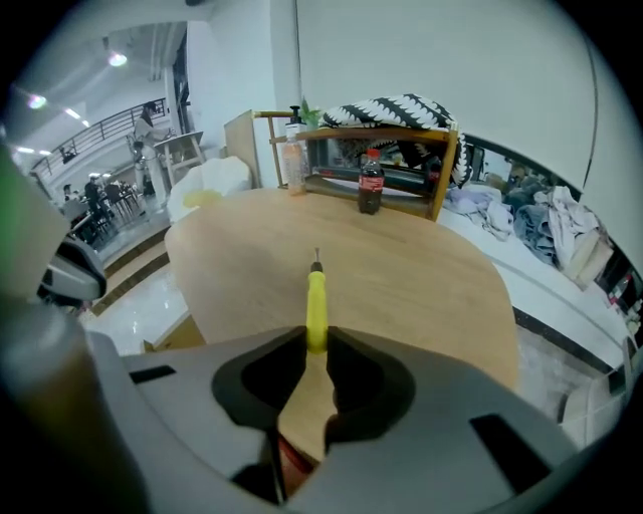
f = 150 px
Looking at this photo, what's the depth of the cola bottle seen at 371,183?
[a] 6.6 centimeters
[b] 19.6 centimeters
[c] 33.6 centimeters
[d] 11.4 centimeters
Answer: [c]
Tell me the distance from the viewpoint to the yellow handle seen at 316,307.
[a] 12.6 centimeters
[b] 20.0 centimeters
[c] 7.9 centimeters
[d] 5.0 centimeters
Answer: [a]
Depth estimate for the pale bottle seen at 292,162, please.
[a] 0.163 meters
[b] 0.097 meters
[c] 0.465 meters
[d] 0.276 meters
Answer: [c]
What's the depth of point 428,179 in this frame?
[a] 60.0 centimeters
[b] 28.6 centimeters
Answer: [a]
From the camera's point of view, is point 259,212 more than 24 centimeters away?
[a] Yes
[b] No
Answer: [a]
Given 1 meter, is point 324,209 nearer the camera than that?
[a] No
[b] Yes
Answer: [b]
